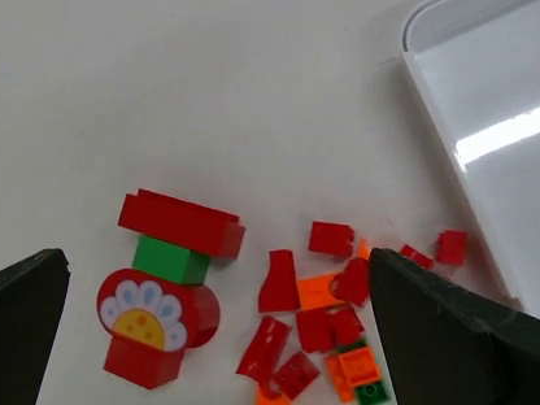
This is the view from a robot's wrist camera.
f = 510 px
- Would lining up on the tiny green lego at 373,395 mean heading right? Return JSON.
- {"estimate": true}
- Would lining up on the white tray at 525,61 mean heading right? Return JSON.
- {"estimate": true}
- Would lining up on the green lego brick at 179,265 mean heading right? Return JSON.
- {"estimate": false}
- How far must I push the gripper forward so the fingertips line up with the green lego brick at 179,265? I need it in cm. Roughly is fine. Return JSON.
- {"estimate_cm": 6}
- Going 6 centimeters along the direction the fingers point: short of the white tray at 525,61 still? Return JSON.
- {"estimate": true}
